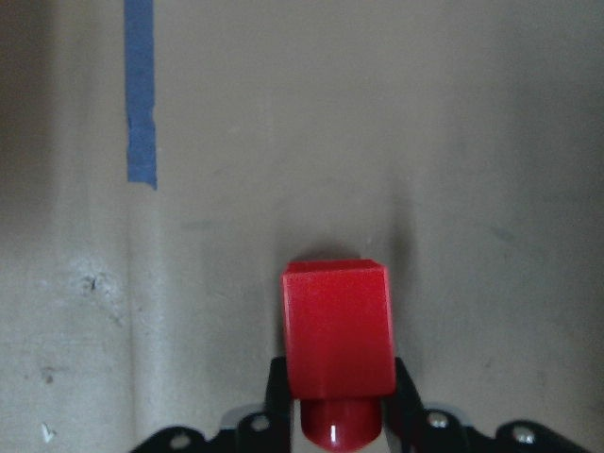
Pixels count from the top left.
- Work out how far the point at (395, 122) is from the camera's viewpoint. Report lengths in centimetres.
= 17.0
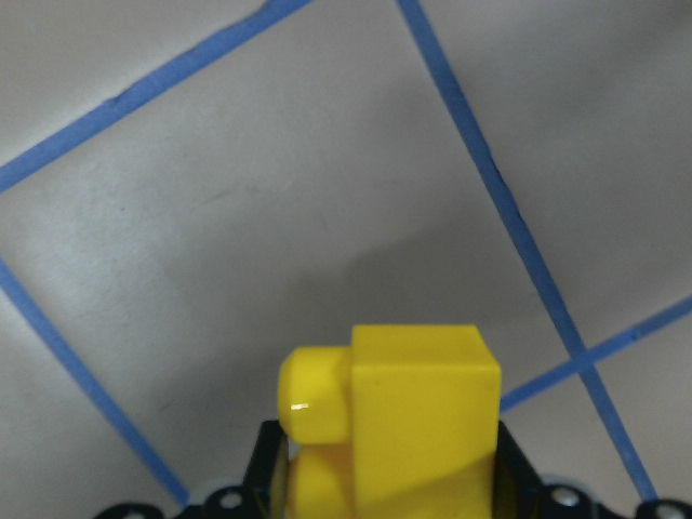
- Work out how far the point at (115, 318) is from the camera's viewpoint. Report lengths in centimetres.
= 25.4
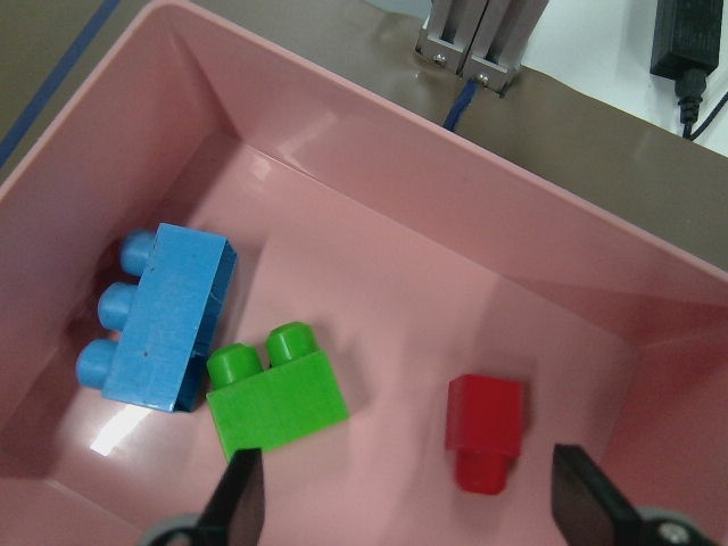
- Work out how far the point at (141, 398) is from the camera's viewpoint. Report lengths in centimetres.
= 25.3
